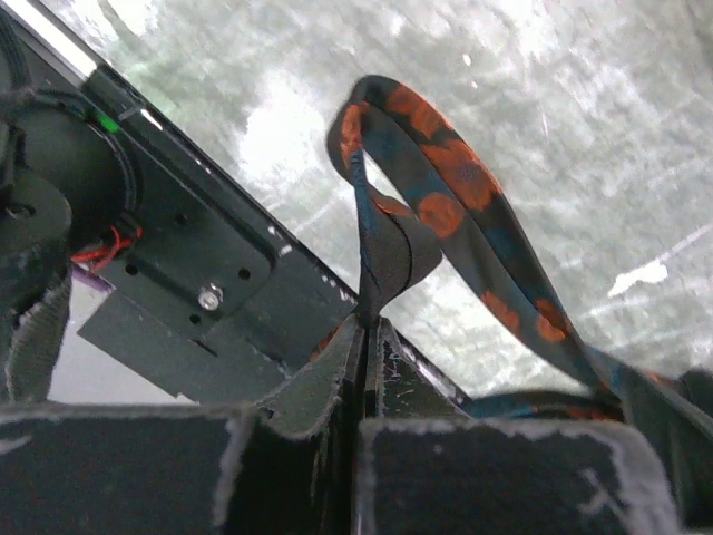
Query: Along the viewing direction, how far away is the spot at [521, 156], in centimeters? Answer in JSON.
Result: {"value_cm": 22.7}
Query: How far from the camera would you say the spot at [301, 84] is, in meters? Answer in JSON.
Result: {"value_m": 0.217}
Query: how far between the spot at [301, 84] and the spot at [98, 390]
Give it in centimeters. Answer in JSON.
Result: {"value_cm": 21.6}
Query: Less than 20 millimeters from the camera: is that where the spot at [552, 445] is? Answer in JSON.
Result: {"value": false}
